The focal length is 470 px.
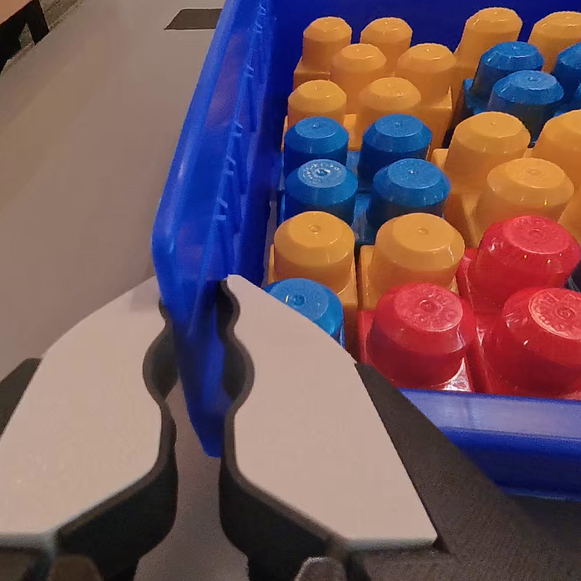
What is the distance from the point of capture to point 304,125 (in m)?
0.213

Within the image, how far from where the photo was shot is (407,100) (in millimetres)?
234

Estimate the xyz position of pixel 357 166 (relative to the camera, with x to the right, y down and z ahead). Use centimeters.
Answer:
(2.7, -5.6, 23.0)

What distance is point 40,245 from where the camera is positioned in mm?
245

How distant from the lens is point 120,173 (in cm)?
29.1

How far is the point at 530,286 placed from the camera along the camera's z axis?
0.546ft

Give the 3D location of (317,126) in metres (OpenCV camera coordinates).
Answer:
(0.008, -0.070, 0.213)

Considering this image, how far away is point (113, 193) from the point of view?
0.277 m

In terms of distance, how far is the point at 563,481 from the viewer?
0.132m

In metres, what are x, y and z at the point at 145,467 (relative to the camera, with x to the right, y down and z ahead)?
(-0.023, 0.027, 0.068)

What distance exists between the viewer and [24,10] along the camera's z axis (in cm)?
45.2

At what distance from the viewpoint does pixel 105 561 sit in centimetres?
6.3
